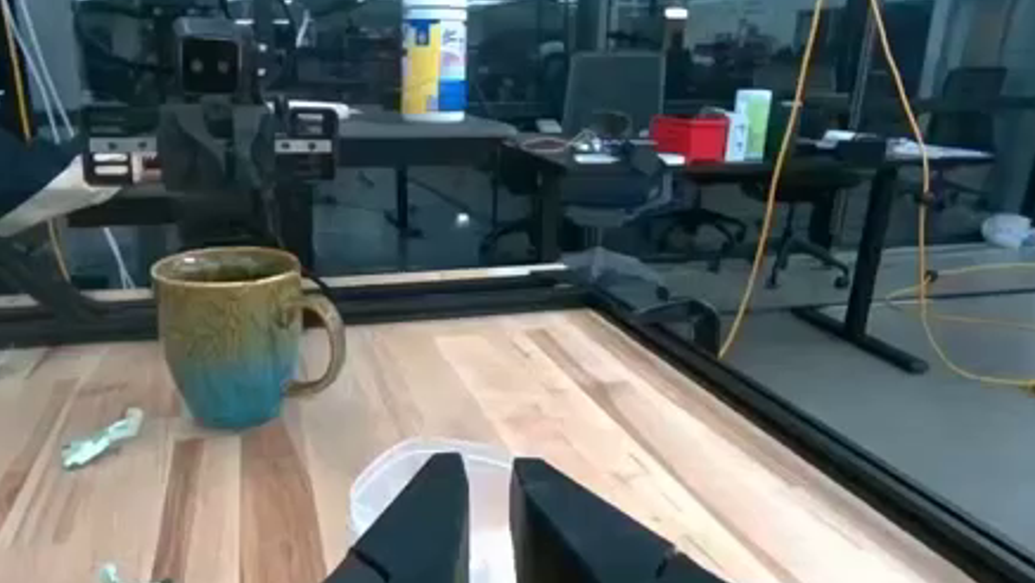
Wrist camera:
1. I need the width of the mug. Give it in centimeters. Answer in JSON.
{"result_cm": 11.9}
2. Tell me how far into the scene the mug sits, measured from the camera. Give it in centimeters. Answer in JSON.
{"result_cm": 50.2}
